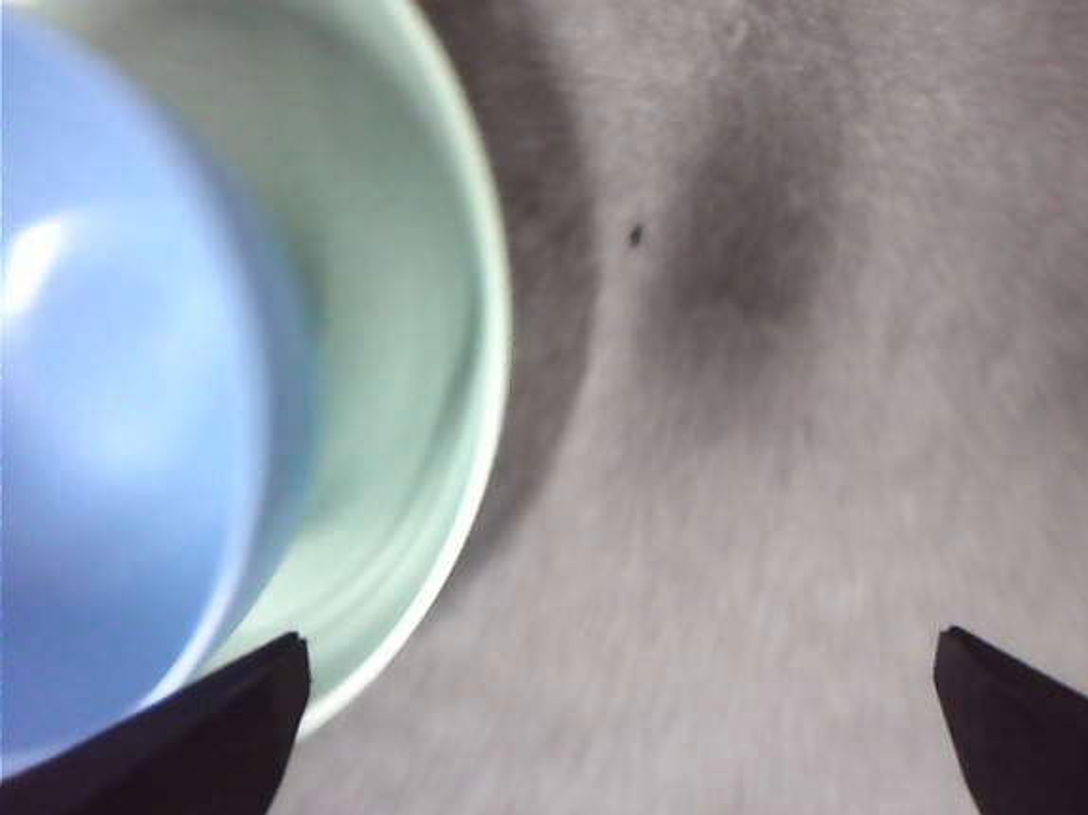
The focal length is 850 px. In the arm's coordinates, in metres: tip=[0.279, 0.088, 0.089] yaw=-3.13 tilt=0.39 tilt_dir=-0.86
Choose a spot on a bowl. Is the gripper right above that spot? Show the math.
Bowl: at (112, 380)
Where the gripper would land: (703, 563)
Error right in the picture ≈ -0.144 m
Error up in the picture ≈ 0.039 m
Picture right, in the arm's axes = (cos(yaw), sin(yaw)) = (cos(-3.13), sin(-3.13)) = (-1.000, -0.012)
Picture up, in the arm's axes = (-sin(yaw), cos(yaw)) = (0.012, -1.000)
Move = error right * picture right + error up * picture up = -0.144 * (-1.000, -0.012) + 0.039 * (0.012, -1.000) = (0.144, -0.037) m
Target = tip + move = (0.279, 0.088) + (0.144, -0.037) = (0.423, 0.051) m
Distance to move = sqrt(0.144^2 + (-0.037)^2) = 0.149 m
Lined up (within 0.02 m)? 0.149 >= 0.02, so no
